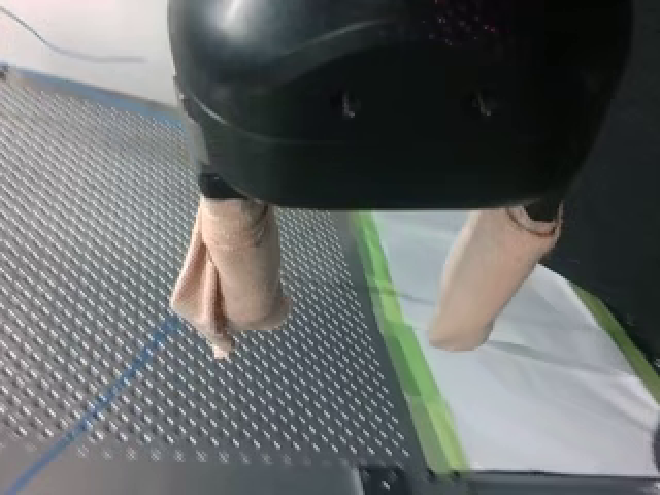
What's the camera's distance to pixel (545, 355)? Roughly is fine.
About 87cm
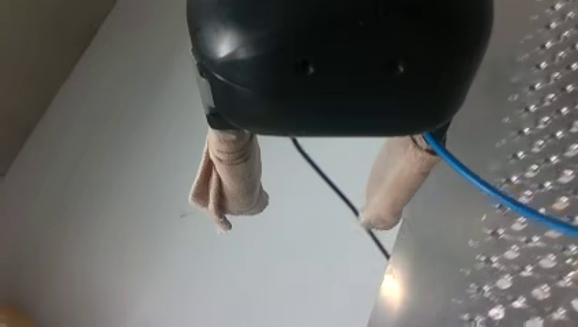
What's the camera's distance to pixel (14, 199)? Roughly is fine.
About 182cm
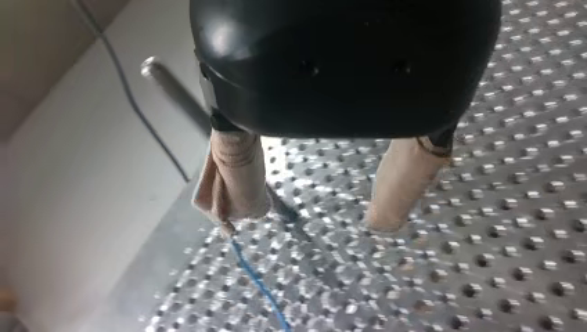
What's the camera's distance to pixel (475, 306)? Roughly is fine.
About 24cm
